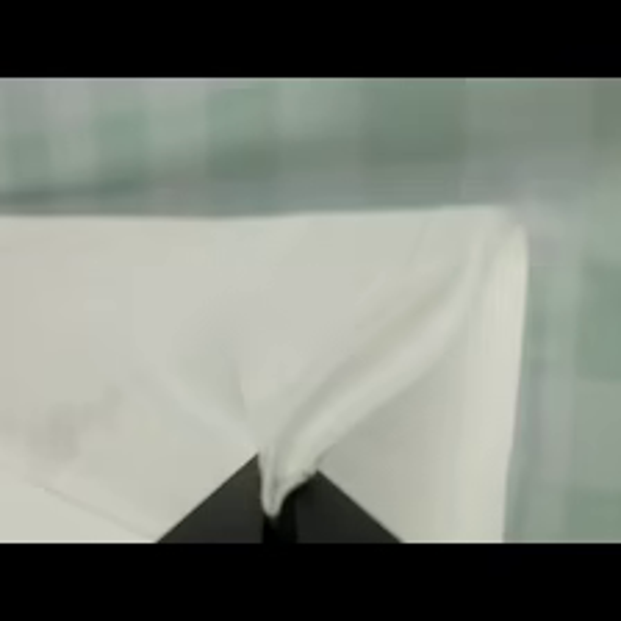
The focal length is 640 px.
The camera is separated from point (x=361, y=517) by 144 mm.
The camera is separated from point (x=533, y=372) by 220 mm.
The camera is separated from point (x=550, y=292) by 210 mm.
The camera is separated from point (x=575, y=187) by 199 mm.
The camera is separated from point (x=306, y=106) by 248 mm.
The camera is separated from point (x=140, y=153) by 307 mm.
